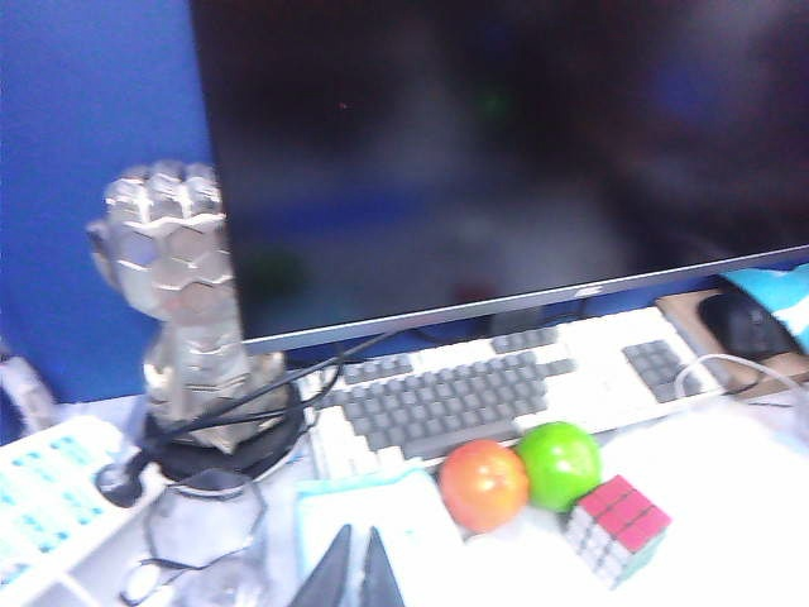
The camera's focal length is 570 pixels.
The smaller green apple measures 2.5 in across.
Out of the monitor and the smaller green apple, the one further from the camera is the smaller green apple.
